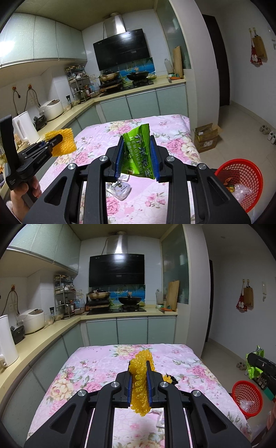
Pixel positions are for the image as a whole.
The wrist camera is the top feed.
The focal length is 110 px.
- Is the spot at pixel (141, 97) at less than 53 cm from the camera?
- No
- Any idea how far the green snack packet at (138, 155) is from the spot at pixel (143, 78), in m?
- ~1.443 m
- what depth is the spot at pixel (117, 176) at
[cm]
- About 6.6 cm from the camera.
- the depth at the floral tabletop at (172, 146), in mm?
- About 361 mm.
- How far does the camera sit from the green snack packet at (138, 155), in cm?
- 10.2 cm, roughly.
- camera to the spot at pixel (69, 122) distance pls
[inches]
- I'd estimate 31.9 in.
